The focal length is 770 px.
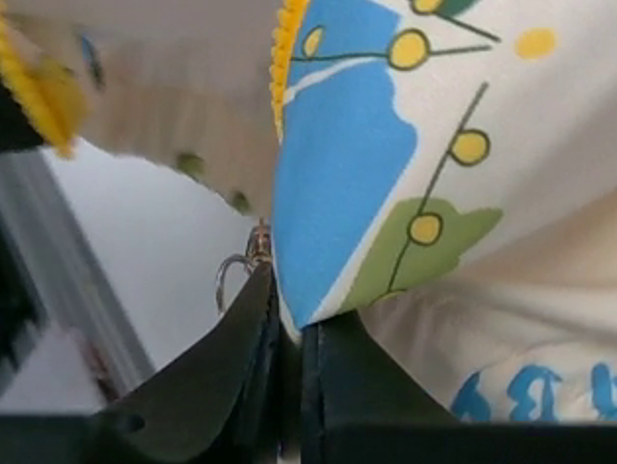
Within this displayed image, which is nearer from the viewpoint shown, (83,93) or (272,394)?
(272,394)

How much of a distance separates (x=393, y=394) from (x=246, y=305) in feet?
0.129

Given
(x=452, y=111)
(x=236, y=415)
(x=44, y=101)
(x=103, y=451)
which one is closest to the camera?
(x=103, y=451)

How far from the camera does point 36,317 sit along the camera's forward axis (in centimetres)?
44.2

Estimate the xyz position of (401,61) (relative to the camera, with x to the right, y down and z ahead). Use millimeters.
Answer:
(13, -24, 109)

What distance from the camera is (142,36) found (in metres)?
0.162

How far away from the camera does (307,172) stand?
0.113 metres

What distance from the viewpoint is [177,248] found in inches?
14.52

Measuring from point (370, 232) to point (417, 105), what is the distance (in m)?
0.019

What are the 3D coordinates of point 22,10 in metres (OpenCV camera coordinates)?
(-0.055, -0.043, 0.148)

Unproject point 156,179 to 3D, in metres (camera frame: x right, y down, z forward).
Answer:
(-0.076, -0.026, 0.387)

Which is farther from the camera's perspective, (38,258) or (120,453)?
(38,258)

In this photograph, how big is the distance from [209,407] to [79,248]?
0.362 m

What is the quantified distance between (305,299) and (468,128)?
0.033 m

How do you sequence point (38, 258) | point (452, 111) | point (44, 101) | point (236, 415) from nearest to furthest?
point (236, 415)
point (452, 111)
point (44, 101)
point (38, 258)

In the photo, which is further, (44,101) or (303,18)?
(44,101)

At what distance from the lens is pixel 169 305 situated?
1.206 feet

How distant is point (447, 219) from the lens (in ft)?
0.355

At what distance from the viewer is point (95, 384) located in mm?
396

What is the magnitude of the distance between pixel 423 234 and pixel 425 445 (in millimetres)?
75

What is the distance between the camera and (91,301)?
410mm

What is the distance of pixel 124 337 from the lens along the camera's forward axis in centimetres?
38.7
